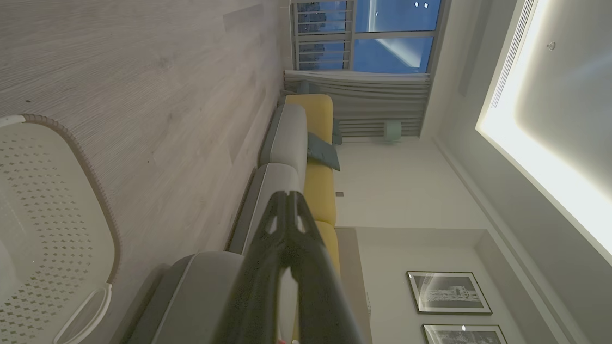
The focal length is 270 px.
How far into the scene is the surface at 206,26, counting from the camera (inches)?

46.2

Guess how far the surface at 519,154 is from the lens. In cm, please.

284.1

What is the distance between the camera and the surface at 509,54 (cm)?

303.7

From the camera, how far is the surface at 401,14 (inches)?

145.8

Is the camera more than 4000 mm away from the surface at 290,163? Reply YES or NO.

NO

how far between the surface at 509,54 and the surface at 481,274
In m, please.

2.457

